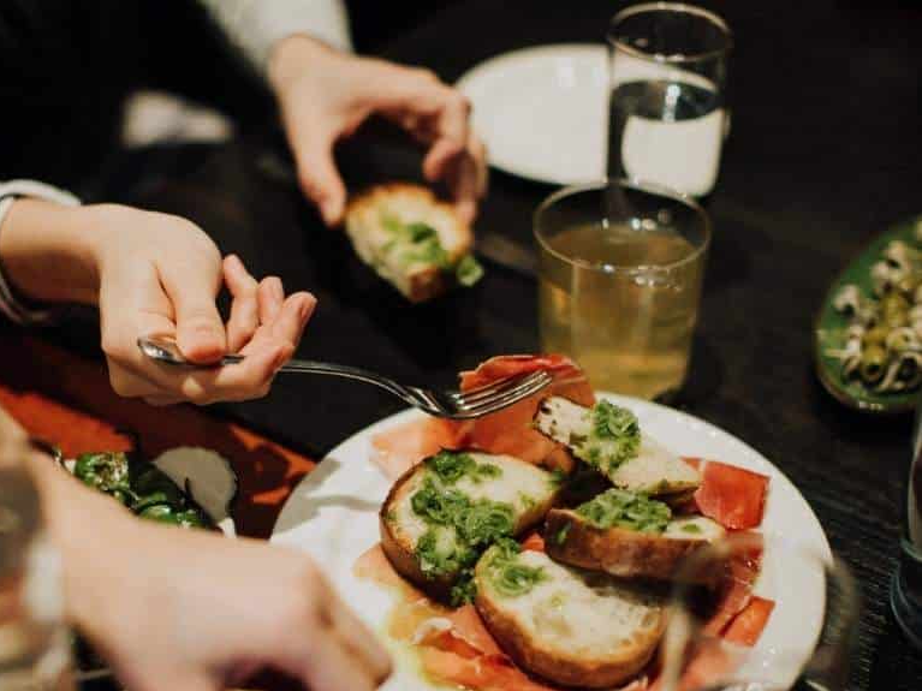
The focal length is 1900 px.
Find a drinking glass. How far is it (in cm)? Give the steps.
Position in the image: (622, 281)
Edges: (607, 180), (641, 397)
Span in the image = √((641 - 607)² + (397 - 180)²) = 220 px
Physical span ≈ 11.3 cm
Distance = focal length × physical span / span in the image = 1900 × 11.3 / 220 = 97.6 cm
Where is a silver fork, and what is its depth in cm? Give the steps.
Position in the image: (408, 394)
Edges: (137, 344), (537, 391)
Span in the image = √((537 - 137)² + (391 - 344)²) = 403 px
Physical span ≈ 19.1 cm
Distance = focal length × physical span / span in the image = 1900 × 19.1 / 403 = 90.0 cm
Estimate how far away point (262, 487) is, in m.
0.94
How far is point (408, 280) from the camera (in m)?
1.05
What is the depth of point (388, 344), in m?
1.04
